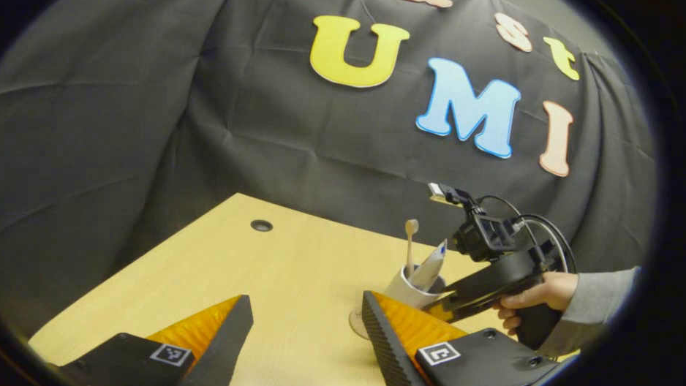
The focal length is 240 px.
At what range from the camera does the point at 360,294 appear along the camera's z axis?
453mm

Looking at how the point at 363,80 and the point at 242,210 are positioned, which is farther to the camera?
the point at 363,80

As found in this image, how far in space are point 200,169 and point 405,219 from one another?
0.902 metres

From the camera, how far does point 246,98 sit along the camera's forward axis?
0.811 m

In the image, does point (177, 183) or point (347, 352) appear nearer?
point (347, 352)

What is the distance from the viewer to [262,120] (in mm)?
834

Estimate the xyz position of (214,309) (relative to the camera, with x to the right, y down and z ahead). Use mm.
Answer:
(-72, 79, 106)

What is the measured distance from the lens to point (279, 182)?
35.06 inches

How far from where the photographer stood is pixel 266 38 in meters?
0.750

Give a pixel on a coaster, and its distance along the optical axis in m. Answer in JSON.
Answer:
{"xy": [356, 323], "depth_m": 0.356}

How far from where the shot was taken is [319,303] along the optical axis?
38.9 cm

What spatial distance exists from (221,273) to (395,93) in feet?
2.816

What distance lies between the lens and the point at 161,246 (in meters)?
0.368

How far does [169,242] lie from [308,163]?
0.596 meters

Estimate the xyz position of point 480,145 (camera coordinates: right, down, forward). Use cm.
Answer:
(57.2, -21.6, 82.7)

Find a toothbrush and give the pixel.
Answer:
(410,244)

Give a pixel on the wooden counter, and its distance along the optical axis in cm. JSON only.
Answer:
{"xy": [250, 288], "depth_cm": 36.8}

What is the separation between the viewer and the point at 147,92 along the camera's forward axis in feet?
1.797

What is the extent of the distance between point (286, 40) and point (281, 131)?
463 mm

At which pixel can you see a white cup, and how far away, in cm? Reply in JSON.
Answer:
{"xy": [407, 288], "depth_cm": 31.9}

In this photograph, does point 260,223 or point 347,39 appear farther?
point 347,39
